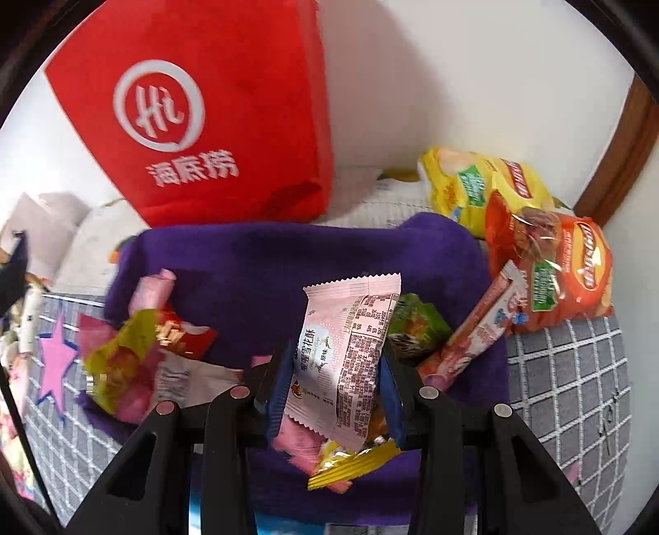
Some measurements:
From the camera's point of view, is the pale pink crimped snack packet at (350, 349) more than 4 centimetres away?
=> yes
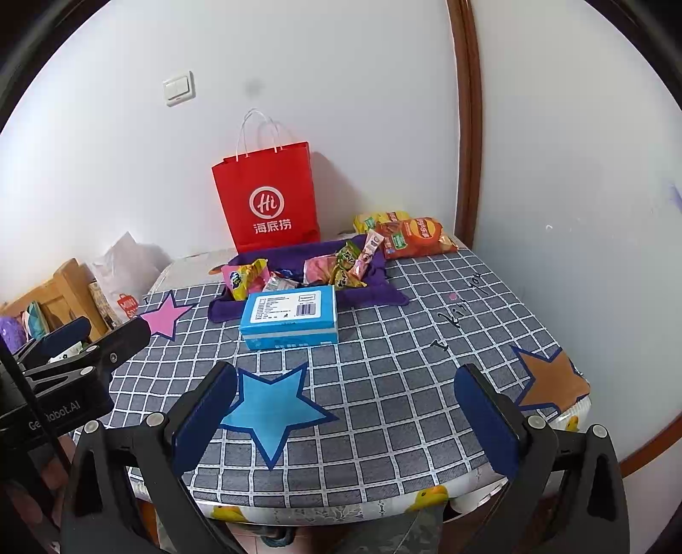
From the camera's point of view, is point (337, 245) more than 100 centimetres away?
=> no
